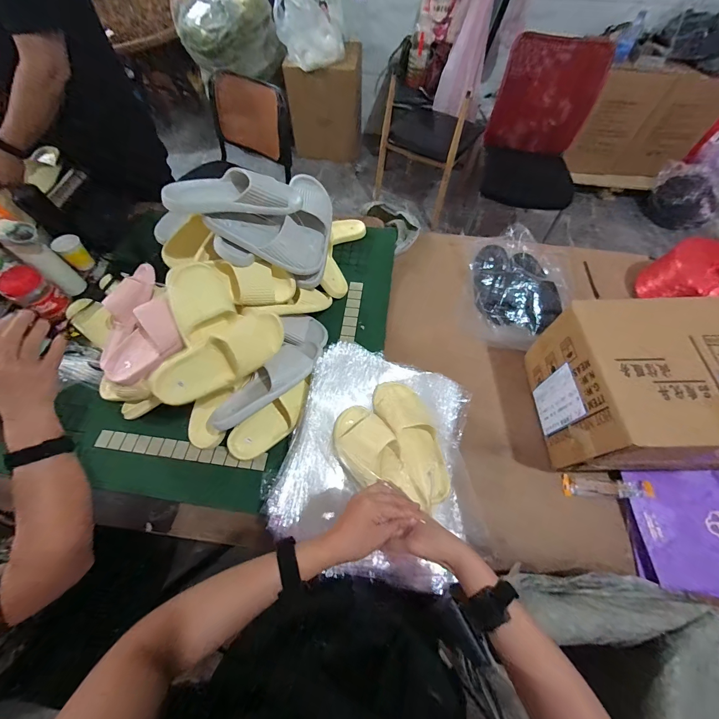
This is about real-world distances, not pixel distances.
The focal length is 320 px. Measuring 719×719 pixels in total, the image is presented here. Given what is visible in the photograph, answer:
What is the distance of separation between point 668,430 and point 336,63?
7.265 feet

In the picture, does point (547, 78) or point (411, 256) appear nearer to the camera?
point (411, 256)

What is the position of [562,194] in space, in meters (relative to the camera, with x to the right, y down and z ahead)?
(1.047, -0.853, 1.645)

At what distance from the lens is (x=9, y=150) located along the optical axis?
0.81m

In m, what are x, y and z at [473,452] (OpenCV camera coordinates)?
(0.265, 0.216, 0.738)

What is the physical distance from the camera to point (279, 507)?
1.890 ft

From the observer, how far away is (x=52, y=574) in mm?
429

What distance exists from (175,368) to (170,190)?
0.35m

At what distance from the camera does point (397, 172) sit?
2026 millimetres

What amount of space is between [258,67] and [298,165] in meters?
0.51

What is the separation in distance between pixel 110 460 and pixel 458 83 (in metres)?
2.15

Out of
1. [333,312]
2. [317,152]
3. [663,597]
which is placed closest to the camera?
[663,597]

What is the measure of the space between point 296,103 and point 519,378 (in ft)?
6.68

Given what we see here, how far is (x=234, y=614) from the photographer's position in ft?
1.15

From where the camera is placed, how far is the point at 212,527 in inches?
25.53

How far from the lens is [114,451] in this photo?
69.9cm

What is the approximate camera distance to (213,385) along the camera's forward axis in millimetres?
621

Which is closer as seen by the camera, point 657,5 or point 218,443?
point 218,443

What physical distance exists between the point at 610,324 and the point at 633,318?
0.161ft

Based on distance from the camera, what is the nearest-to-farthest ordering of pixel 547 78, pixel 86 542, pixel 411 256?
1. pixel 86 542
2. pixel 411 256
3. pixel 547 78

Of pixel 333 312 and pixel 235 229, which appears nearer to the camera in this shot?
pixel 235 229

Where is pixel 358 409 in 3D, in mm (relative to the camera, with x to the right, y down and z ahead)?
(-3, 103, 654)

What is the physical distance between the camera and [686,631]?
0.51 m
